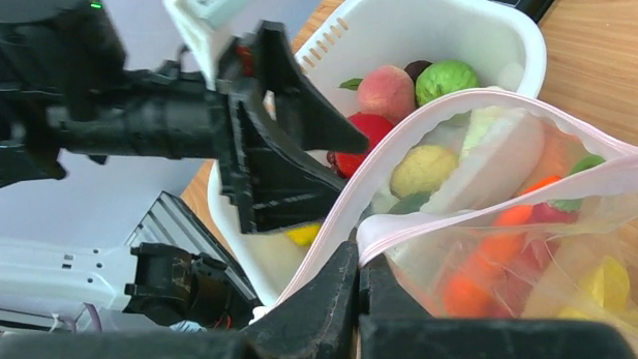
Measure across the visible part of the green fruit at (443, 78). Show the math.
True size: about 6.6 cm
Edges: (416, 88), (472, 69)
Size in the image = sqrt((472 - 416)^2 + (88 - 69)^2) = 59 px
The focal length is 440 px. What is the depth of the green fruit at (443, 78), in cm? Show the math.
Distance from the camera = focal length * true size / size in the image = 440 * 6.6 / 59 = 49.2 cm
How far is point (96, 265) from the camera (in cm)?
48.2
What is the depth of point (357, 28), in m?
0.520
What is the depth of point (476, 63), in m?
0.497
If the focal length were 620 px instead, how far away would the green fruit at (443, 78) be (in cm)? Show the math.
Distance from the camera = focal length * true size / size in the image = 620 * 6.6 / 59 = 69.4 cm
